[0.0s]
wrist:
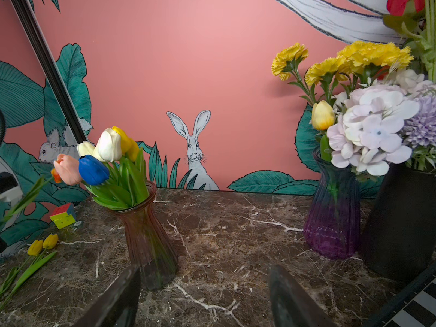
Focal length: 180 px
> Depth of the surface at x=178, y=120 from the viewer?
Measured from the camera, the surface at x=178, y=120 is 669 millimeters away.
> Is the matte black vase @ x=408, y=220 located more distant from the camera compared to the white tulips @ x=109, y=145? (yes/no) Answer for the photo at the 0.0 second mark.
Yes
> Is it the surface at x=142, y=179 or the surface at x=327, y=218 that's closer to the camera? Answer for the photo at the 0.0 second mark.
Between the surface at x=327, y=218 and the surface at x=142, y=179, the nearer to the camera turns out to be the surface at x=142, y=179.
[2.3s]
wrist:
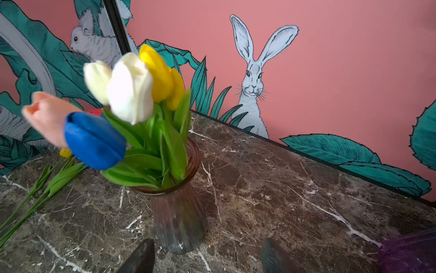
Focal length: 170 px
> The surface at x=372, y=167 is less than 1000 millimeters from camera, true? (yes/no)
Yes
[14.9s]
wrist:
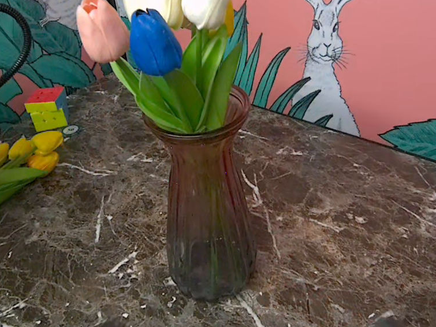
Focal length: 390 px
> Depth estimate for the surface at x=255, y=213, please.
The surface at x=255, y=213 sits 554 millimeters from the camera.
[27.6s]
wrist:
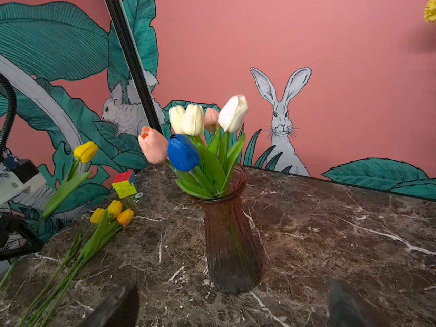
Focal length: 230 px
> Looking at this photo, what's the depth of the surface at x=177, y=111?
The depth of the surface at x=177, y=111 is 332 millimeters.
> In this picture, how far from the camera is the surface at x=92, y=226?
The depth of the surface at x=92, y=226 is 678 millimeters.
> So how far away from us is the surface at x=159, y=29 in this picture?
The depth of the surface at x=159, y=29 is 745 millimeters.
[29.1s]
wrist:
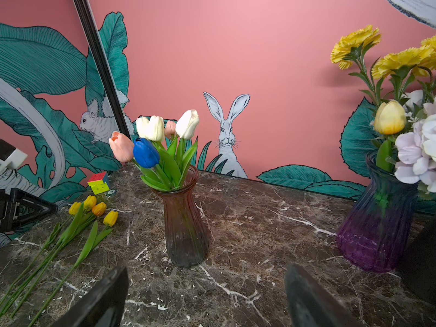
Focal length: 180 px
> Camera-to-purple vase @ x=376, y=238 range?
Along the camera's viewing axis, the purple vase @ x=376, y=238 is 366 millimeters out.
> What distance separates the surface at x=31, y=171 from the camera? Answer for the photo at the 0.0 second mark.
The z-distance from the camera to the surface at x=31, y=171 is 617 millimeters.
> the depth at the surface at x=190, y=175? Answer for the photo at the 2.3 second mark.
The camera's distance to the surface at x=190, y=175 comes out to 206 millimeters.
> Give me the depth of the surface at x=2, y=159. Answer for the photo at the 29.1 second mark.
The distance from the camera to the surface at x=2, y=159 is 293 millimeters.
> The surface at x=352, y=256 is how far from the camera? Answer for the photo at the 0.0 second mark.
From the lens, the surface at x=352, y=256 is about 426 millimeters away.
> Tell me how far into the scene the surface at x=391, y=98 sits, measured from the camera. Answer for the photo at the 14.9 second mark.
The z-distance from the camera to the surface at x=391, y=98 is 630 millimeters.
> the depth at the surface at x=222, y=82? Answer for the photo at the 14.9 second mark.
Looking through the camera, the surface at x=222, y=82 is about 324 millimeters away.
